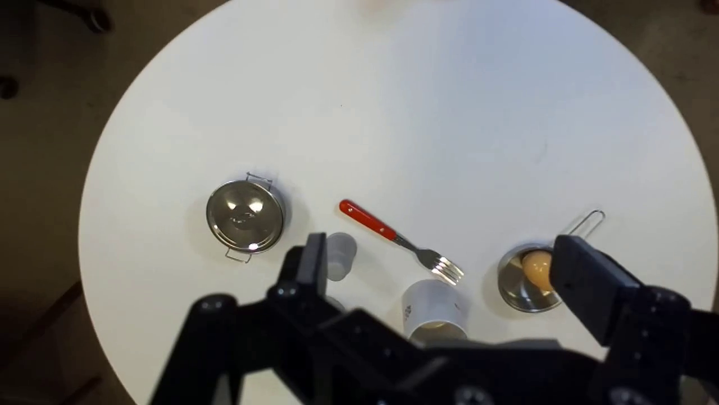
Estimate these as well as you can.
Prompt: Please tell me the depth of the red-handled fork @ (368, 221) as seen from the camera.
Response: roughly 21.9 inches

Prompt: Distance, the red-handled fork @ (368, 221) to the grey shaker @ (341, 255)?
Response: roughly 2.5 inches

Prompt: What's the depth of the pale mug @ (432, 306) in this frame?
Response: roughly 20.5 inches

Prompt: Along the viewing direction, how far away is the grey shaker @ (341, 255)?
Response: roughly 20.7 inches

Prompt: Along the optical axis, what's the offset from point (558, 311) to point (54, 271)?
Response: roughly 38.2 inches

Prompt: How far is point (358, 333) from me, looking through this camera?
Response: roughly 3.6 inches

Prompt: Give me the depth of the white round table @ (365, 84).
Response: roughly 20.2 inches

